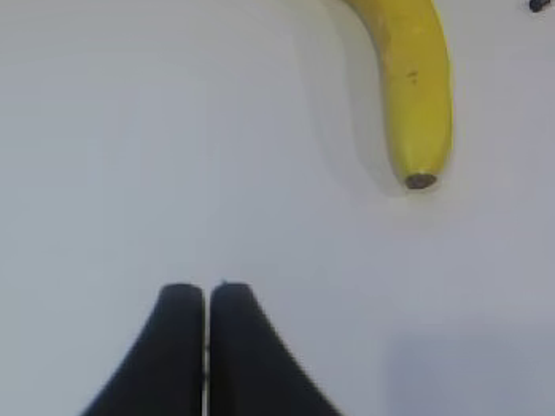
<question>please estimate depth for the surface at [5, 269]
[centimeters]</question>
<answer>Somewhere near 37.0cm.</answer>
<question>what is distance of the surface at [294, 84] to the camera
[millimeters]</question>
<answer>Its depth is about 441mm.</answer>
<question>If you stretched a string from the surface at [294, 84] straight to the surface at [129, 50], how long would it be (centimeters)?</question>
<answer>~9.9cm</answer>
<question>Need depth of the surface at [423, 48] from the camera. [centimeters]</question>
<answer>It's roughly 41.0cm from the lens.</answer>
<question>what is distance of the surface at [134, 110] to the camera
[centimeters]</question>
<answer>Depth: 42.4cm.</answer>
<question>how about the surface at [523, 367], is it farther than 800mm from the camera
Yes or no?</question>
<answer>no</answer>
